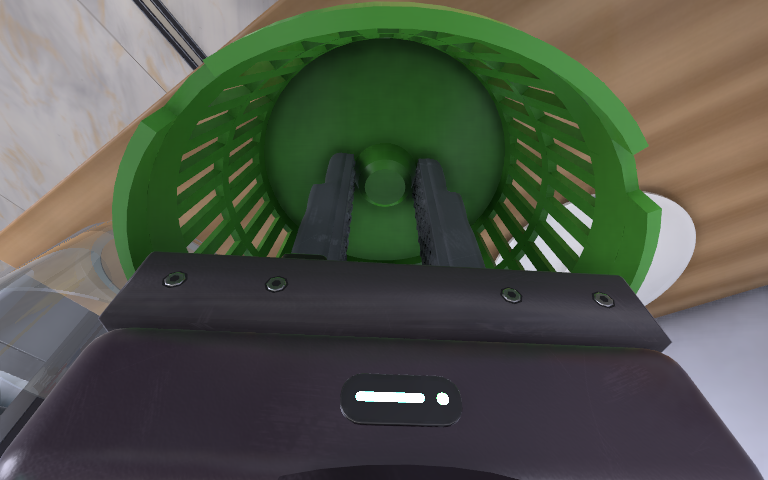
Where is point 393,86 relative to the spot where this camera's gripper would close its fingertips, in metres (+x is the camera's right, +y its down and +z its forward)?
(0.003, -0.031, -0.023)

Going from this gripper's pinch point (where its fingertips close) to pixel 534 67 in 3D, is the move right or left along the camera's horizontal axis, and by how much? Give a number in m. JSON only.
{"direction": "right", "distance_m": 0.032}

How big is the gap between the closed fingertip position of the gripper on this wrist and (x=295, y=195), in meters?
0.046

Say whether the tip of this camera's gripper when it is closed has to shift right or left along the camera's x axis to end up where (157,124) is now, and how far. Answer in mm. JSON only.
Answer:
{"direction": "left", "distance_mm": 46}

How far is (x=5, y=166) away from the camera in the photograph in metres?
1.140

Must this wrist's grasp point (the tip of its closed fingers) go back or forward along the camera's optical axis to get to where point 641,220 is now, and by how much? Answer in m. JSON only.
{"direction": "back", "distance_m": 0.076}

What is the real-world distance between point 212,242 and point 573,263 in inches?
5.17

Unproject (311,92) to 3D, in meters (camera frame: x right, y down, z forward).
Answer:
(-0.030, -0.060, 0.139)

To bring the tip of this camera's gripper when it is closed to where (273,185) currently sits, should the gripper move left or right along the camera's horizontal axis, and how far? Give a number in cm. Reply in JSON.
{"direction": "left", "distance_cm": 5.4}

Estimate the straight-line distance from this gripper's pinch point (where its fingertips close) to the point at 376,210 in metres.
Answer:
0.022

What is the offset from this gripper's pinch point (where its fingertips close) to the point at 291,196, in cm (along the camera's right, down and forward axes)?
(-4.7, 0.9, 0.9)

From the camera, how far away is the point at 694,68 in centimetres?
22.6

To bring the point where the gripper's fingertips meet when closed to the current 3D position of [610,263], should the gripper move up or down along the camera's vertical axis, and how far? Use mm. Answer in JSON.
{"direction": "down", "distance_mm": 38}

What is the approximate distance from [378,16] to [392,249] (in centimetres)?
14.3

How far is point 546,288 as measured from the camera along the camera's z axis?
0.252 ft

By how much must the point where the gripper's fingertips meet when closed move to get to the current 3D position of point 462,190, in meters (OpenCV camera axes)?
(0.038, 0.006, 0.008)

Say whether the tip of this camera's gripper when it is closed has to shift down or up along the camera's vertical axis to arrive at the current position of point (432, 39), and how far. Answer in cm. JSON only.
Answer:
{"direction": "up", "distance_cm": 2.8}

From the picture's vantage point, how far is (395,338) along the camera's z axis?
0.065 metres

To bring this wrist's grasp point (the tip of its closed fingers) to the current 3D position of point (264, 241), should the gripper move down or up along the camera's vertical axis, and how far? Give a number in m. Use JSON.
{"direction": "down", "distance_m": 0.031}

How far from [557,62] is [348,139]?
0.104 m
